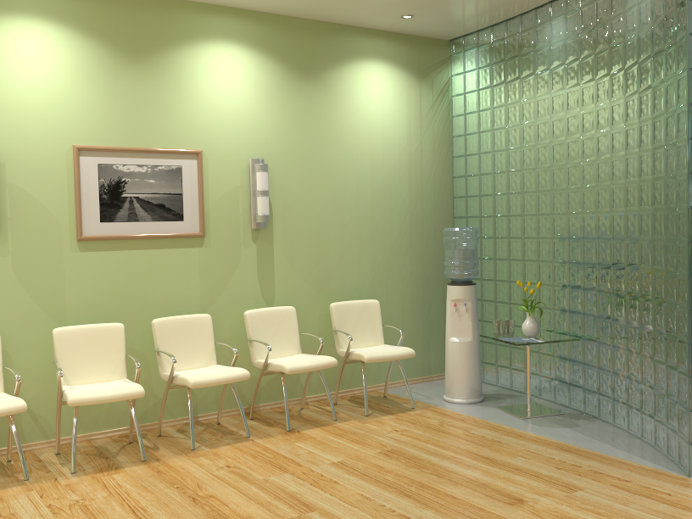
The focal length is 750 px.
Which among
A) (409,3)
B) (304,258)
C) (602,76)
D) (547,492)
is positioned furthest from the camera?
(304,258)

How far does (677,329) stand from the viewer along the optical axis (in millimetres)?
4615

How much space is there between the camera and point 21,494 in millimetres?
4451

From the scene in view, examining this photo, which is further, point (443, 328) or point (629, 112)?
point (443, 328)

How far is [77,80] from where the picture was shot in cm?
549

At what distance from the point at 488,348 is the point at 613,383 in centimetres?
169

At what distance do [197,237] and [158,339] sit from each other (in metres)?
0.89

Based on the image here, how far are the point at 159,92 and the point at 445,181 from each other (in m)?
2.97

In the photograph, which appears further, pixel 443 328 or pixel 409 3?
pixel 443 328

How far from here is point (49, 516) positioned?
409cm

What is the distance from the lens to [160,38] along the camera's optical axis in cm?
583

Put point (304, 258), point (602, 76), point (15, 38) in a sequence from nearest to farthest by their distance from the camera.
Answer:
point (15, 38) → point (602, 76) → point (304, 258)

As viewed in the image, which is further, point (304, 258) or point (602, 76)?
point (304, 258)

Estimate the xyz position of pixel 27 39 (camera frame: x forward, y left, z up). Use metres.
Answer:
(5.30, 2.24, 1.55)

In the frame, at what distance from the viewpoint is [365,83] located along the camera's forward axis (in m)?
6.89

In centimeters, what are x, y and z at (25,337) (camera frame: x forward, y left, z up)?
(533, 227, -56)

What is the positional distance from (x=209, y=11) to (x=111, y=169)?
1526 mm

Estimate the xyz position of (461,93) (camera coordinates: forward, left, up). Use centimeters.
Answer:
(732, -113, 161)

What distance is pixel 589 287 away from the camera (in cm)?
586

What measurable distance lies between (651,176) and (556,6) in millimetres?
1945

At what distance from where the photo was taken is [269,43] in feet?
20.8

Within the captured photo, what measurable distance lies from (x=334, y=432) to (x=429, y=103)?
134 inches

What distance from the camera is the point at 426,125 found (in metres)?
7.30
